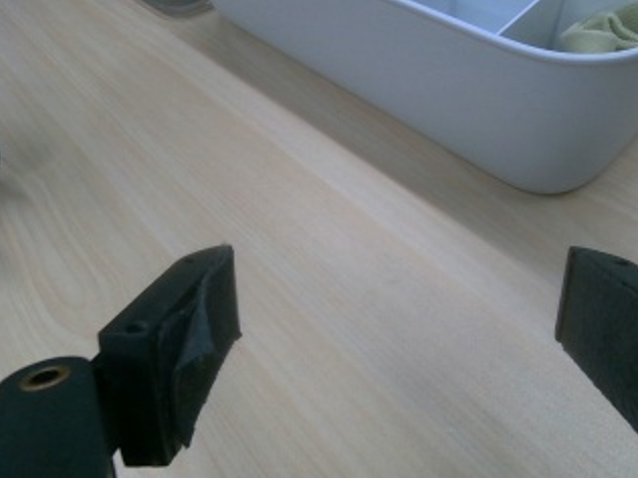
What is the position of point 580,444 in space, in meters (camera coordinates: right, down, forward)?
(0.089, 0.071, 0.142)

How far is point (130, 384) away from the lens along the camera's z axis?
68mm

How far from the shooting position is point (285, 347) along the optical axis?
0.188m

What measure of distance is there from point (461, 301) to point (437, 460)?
6.1 centimetres

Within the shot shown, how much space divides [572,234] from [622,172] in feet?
0.136

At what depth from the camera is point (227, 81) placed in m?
0.292

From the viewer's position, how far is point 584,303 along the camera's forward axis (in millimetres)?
86

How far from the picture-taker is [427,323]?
17.7 centimetres

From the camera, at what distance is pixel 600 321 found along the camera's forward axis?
0.081 meters

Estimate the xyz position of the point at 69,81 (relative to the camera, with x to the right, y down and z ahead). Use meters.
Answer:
(-0.181, -0.115, 0.336)

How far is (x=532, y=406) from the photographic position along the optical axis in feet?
0.497

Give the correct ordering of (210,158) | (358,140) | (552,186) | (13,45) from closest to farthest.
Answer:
(552,186) < (358,140) < (210,158) < (13,45)

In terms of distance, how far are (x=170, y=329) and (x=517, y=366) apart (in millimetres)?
137

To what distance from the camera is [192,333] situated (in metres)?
0.079

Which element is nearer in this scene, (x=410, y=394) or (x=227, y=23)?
(x=410, y=394)

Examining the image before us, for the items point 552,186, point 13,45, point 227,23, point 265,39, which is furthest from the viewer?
point 13,45

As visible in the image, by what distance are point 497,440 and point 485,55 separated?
13.4cm

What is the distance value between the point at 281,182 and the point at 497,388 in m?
0.144

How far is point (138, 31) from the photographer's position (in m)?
0.350

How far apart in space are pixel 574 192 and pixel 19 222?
301 millimetres

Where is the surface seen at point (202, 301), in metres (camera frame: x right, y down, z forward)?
(-0.021, 0.012, 0.083)
